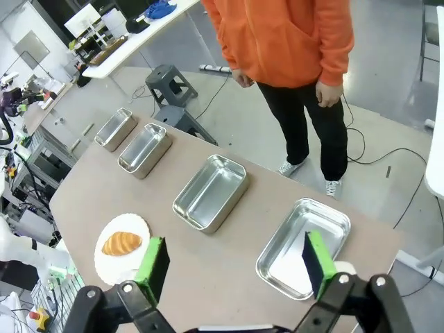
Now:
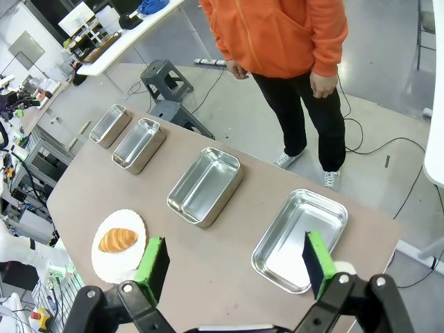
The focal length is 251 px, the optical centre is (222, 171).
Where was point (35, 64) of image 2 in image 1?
[39, 64]
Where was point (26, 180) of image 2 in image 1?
[28, 180]
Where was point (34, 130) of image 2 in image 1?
[37, 130]
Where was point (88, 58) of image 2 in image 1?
[94, 60]
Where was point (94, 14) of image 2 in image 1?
[100, 16]
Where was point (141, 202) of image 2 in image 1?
[146, 206]
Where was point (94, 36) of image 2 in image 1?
[99, 38]
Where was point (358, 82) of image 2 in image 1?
[361, 93]
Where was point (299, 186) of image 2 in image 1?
[304, 195]
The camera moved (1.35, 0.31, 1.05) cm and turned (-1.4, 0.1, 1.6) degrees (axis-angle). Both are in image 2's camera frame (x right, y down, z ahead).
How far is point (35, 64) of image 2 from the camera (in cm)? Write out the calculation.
Match in image 1: (39, 64)
Lens distortion: too large to triangulate
Depth ≈ 381.5 cm
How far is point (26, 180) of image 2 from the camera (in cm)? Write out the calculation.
Match in image 1: (28, 180)
Lens distortion: too large to triangulate
Depth ≈ 200.5 cm
